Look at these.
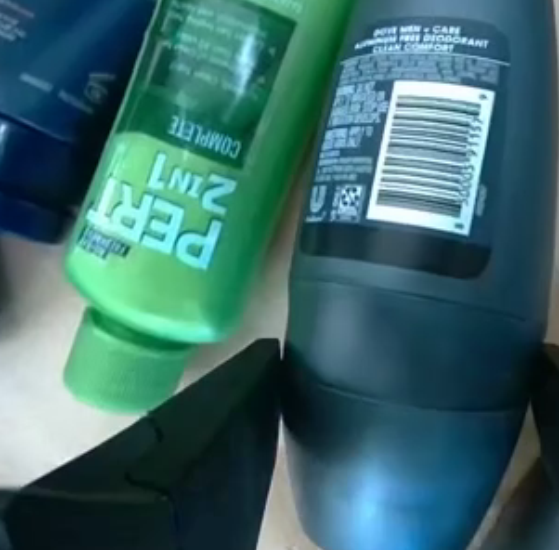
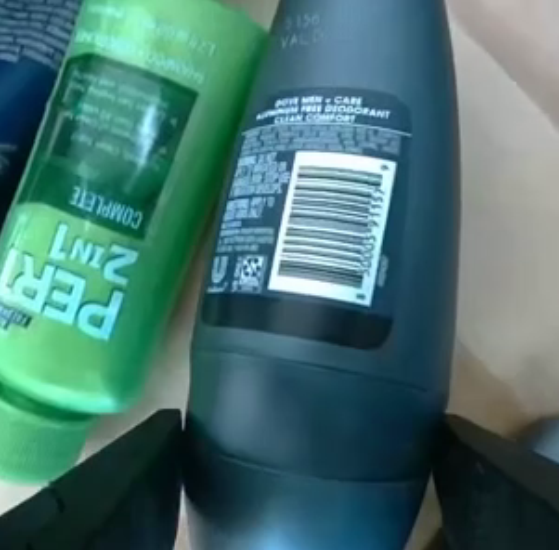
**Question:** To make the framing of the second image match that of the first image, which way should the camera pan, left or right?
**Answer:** Left

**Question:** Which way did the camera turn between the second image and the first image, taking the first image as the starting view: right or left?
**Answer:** Right

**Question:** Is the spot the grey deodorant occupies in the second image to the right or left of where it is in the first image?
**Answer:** Left

